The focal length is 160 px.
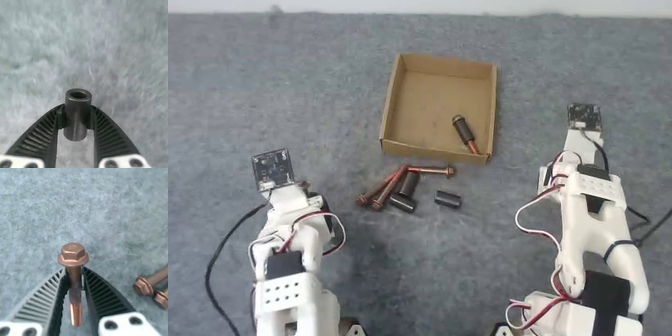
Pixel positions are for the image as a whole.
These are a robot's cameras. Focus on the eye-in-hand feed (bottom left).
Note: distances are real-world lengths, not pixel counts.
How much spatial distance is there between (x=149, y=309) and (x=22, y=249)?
0.14 meters

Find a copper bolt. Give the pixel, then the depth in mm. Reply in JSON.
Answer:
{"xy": [73, 257], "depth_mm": 104}

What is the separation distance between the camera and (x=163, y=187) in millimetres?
193

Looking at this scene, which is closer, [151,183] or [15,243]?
[15,243]

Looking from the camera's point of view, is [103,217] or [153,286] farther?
[103,217]

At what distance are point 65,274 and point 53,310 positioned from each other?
3.1 centimetres

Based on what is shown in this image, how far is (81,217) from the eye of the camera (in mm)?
175

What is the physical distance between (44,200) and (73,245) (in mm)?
98

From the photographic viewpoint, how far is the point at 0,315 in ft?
0.46

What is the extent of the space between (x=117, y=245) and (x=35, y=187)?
117 mm

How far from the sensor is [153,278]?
0.14m

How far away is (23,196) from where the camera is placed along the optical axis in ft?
0.60

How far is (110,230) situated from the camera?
171mm

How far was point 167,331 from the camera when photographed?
0.455ft

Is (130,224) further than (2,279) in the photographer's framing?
Yes

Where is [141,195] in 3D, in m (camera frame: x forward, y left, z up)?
(0.188, -0.068, 0.068)

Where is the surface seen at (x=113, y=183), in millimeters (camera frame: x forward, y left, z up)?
(193, -36, 84)

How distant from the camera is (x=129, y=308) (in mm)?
84
